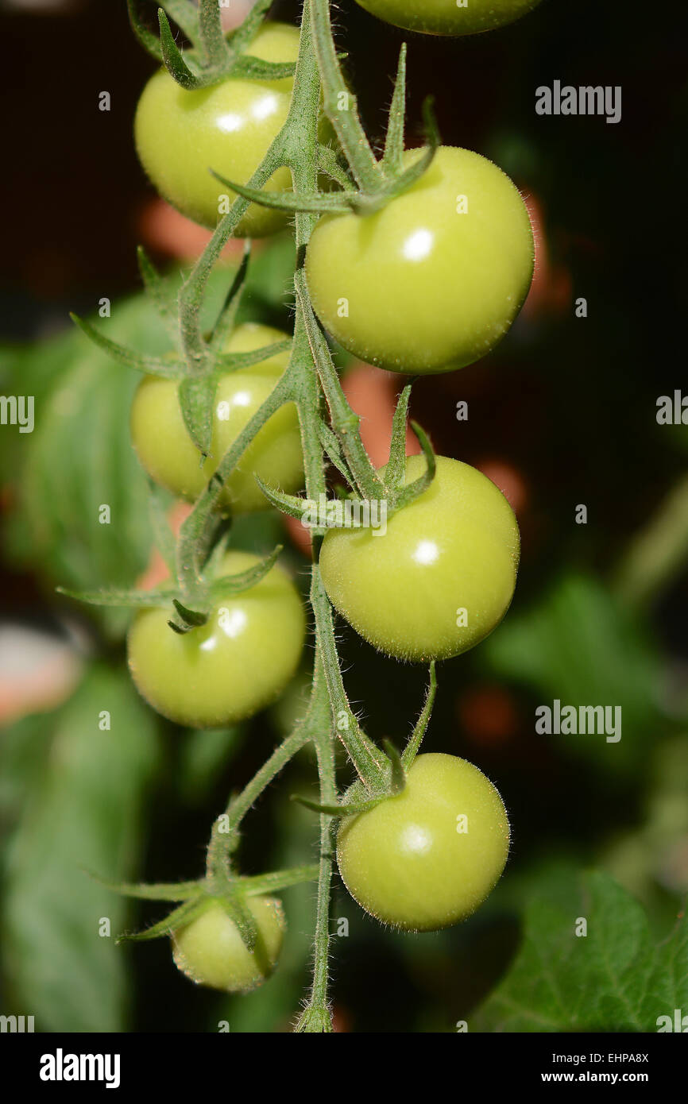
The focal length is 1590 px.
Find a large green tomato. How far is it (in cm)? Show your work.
Position in the image: (425, 268)
Edges: (333, 333), (523, 201)
Apparent size = sqrt((523 - 333)**2 + (333 - 201)**2) = 231 px
Physical size ~ 3.2 cm
Distance = focal length * physical size / apparent size = 1590 * 3.2 / 231 = 22.0 cm
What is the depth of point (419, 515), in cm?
23.9
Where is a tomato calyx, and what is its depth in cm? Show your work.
Position in the image: (350, 192)
Edges: (260, 206), (438, 139)
Apparent size = sqrt((438 - 260)**2 + (206 - 139)**2) = 190 px
Physical size ~ 2.6 cm
Distance = focal length * physical size / apparent size = 1590 * 2.6 / 190 = 21.8 cm
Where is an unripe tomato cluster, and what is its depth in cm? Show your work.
Position in the image: (373, 577)
Edges: (268, 974), (360, 0)
Apparent size = sqrt((360 - 268)**2 + (974 - 0)**2) = 978 px
Physical size ~ 15.2 cm
Distance = focal length * physical size / apparent size = 1590 * 15.2 / 978 = 24.7 cm
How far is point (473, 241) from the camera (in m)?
0.221
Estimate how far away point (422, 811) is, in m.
0.248
